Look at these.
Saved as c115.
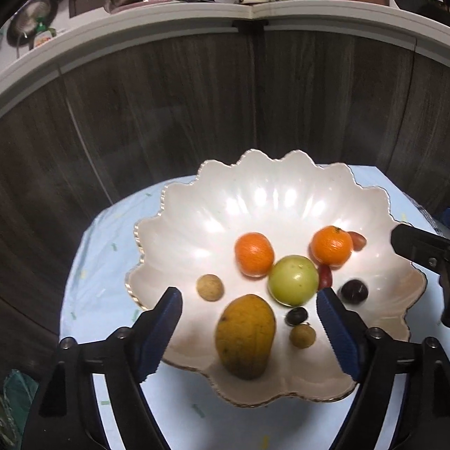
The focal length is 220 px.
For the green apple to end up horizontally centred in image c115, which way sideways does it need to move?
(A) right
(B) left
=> (B)
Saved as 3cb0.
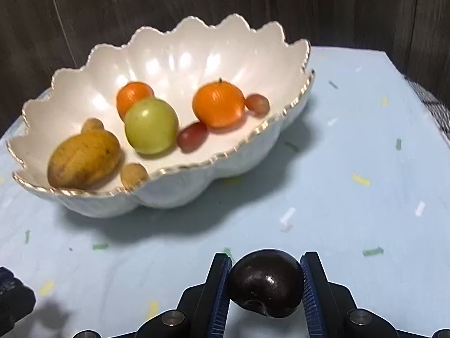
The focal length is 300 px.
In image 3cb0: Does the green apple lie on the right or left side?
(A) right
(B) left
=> (B)
